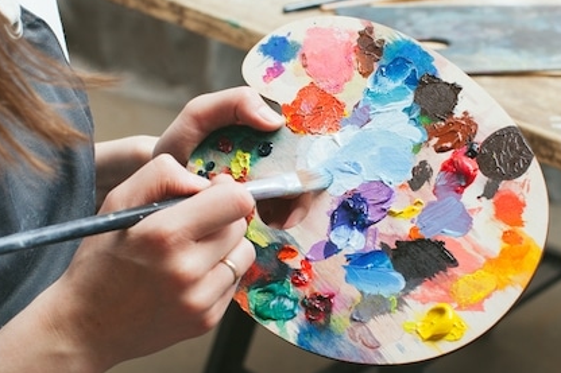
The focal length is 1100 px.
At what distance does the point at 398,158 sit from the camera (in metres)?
0.94

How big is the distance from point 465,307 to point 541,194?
0.12 meters

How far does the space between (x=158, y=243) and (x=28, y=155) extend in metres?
0.12

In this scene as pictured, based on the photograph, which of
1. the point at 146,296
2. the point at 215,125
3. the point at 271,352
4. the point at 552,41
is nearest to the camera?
the point at 146,296

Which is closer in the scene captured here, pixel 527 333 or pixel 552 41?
pixel 552 41

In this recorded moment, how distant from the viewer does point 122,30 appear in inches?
127

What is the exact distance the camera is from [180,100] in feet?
10.4

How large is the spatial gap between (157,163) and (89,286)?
0.35 ft

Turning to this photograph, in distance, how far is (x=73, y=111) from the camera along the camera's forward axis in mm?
973

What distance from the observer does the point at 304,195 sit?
3.02 feet

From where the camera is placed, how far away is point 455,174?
92cm

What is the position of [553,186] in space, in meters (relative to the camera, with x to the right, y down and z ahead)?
(0.66, 0.00, 2.66)

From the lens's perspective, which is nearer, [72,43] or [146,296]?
[146,296]

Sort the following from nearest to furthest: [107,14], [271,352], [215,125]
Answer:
[215,125], [271,352], [107,14]

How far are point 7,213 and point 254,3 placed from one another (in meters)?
0.64

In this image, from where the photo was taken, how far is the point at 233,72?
301 cm

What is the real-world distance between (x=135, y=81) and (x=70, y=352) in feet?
8.14

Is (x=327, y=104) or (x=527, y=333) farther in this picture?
(x=527, y=333)

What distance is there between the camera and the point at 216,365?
173 cm

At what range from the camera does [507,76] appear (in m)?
1.22

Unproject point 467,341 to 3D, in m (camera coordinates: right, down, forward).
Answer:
(0.14, 0.12, 0.81)

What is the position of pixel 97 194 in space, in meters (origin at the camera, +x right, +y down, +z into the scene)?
(-0.18, 0.01, 1.11)

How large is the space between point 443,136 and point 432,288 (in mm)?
148
